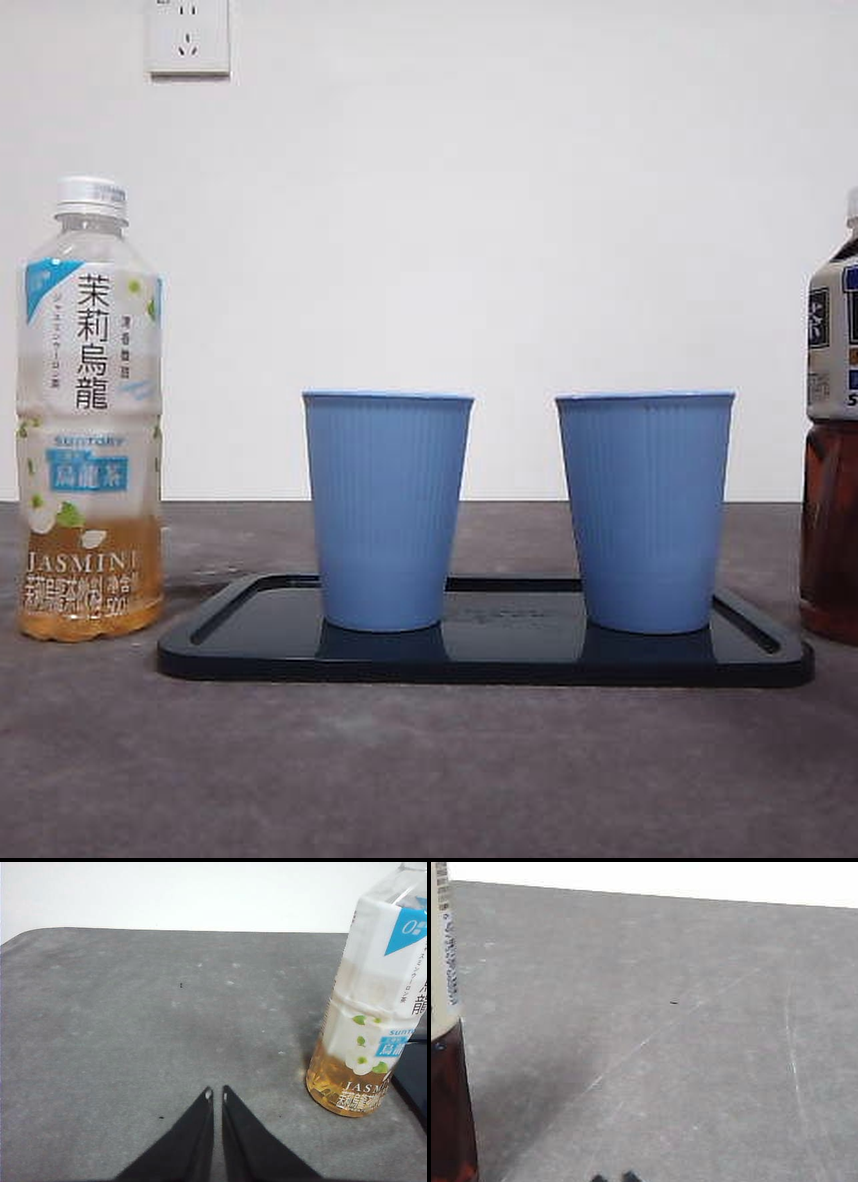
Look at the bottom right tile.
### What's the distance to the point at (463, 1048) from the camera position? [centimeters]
roughly 22 cm

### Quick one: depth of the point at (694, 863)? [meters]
roughly 0.69 m

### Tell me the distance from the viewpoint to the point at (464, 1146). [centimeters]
roughly 23 cm

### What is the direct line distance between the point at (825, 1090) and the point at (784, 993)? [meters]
roughly 0.15 m

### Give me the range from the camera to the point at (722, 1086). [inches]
roughly 14 in

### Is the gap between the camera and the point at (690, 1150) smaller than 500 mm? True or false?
true

